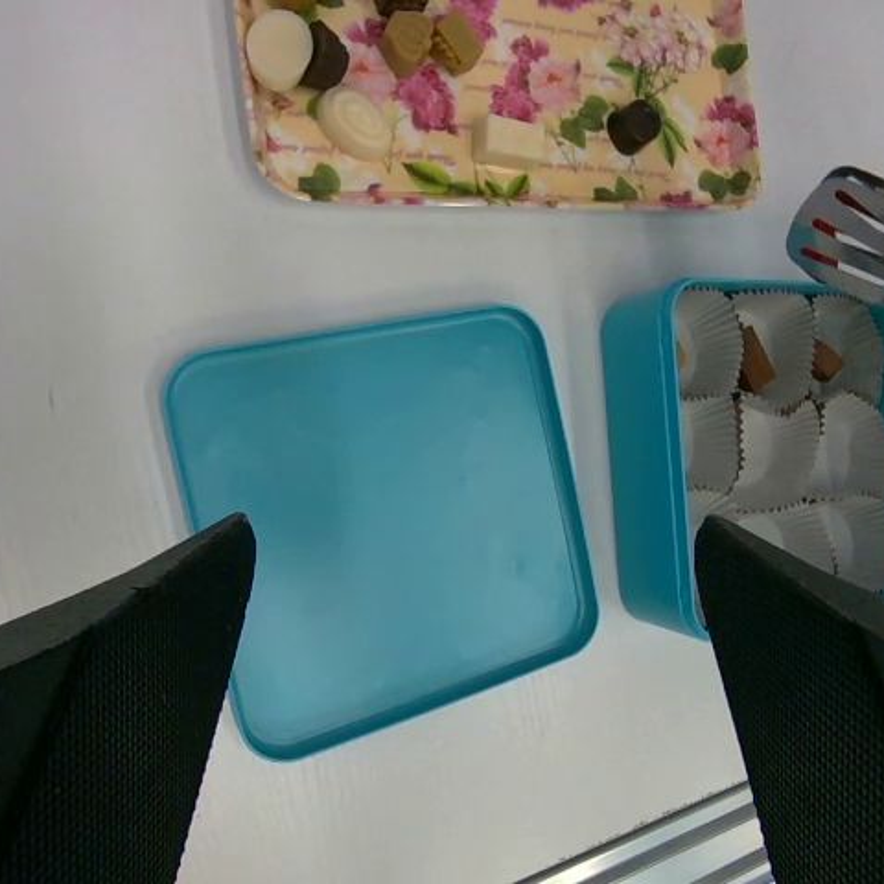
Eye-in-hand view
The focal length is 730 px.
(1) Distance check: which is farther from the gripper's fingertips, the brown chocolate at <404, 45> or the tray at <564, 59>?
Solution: tray
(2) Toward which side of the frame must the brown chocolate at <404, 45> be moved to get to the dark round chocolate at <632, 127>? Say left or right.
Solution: right
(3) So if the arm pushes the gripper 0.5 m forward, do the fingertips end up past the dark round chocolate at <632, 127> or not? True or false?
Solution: true
